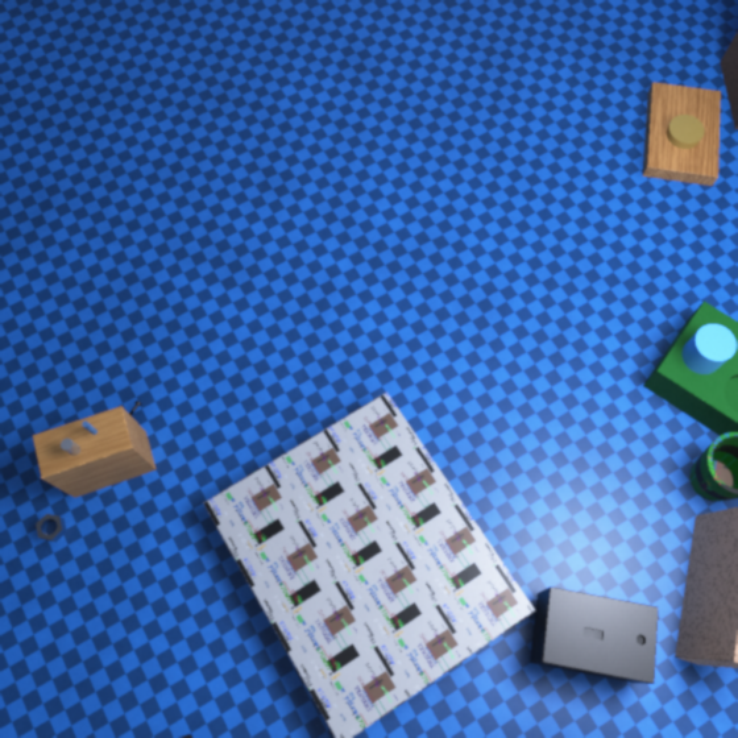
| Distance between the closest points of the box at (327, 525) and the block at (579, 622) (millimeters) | 5 |
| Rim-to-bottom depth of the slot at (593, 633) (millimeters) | 3 |
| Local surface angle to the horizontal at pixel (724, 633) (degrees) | 78 |
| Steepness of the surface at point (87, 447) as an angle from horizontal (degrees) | 1 |
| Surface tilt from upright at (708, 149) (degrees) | 90 |
